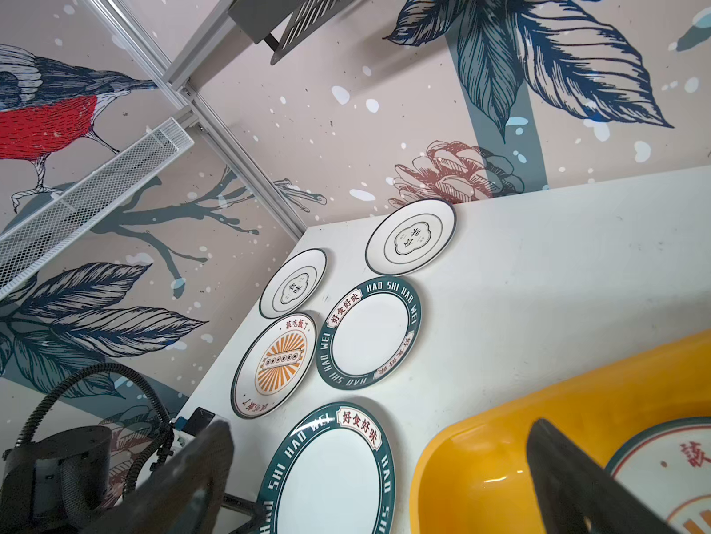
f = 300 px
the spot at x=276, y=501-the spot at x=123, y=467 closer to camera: The spot at x=276, y=501.
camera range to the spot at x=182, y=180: 691 millimeters.
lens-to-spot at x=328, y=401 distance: 425 millimeters.
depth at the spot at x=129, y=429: 626 millimeters.
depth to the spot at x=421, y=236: 530 millimeters.
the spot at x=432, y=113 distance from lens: 468 millimeters.
